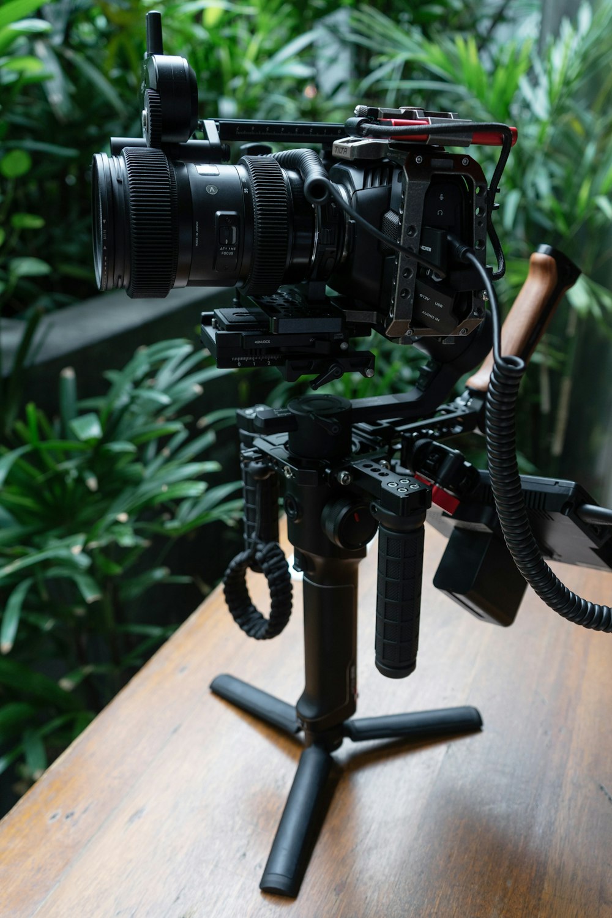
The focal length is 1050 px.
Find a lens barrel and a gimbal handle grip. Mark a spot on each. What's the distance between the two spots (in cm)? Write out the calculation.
Lens barrel: at (202, 225), depth ≈ 60.8 cm
Gimbal handle grip: at (398, 592), depth ≈ 63.5 cm
Difference across the image ≈ 24.6 cm
Depth difference = 63.5 − 60.8 = 2.7 cm
Total distance = √(difference across the image² + depth difference²) = √(24.6² + 2.7²) = 24.7 cm
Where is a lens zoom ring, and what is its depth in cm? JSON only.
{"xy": [150, 222], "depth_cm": 59.2}
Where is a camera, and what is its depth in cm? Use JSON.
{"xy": [298, 223], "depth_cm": 62.5}
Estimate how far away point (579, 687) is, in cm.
84.7
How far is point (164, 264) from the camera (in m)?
0.604
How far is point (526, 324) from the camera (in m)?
0.732
